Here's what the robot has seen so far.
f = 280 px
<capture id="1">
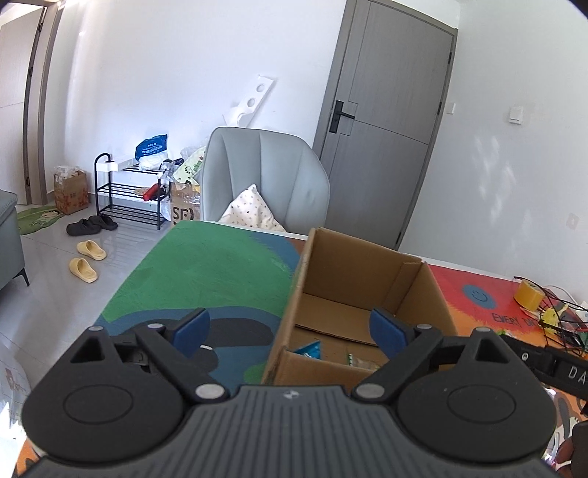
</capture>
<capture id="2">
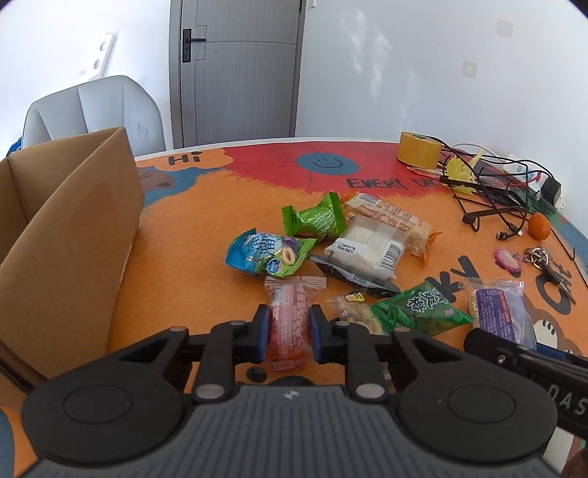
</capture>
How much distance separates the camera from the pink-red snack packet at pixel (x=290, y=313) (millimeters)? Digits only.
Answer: 139
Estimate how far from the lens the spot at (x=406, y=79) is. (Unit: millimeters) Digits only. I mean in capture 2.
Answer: 805
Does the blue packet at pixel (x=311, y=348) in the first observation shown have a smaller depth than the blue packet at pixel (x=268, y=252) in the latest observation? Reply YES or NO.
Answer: NO
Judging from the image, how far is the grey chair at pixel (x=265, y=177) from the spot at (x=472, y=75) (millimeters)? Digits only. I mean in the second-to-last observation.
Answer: 1527
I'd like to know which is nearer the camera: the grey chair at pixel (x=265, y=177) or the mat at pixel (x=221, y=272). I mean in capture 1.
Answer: mat
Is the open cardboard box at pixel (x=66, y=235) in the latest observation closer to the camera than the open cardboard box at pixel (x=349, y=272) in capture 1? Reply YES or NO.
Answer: YES
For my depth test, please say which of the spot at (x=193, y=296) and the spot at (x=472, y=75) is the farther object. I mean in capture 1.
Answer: spot at (x=472, y=75)
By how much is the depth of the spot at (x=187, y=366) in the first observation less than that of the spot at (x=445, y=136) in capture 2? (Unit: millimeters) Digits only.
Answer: 657
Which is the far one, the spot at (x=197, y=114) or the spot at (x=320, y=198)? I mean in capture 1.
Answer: spot at (x=197, y=114)
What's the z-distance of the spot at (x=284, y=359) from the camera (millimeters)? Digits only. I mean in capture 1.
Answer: 158
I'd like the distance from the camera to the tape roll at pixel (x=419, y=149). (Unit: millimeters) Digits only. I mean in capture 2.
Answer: 401
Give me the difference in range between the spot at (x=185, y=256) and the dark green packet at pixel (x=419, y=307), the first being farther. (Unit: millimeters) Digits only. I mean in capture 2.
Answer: 66
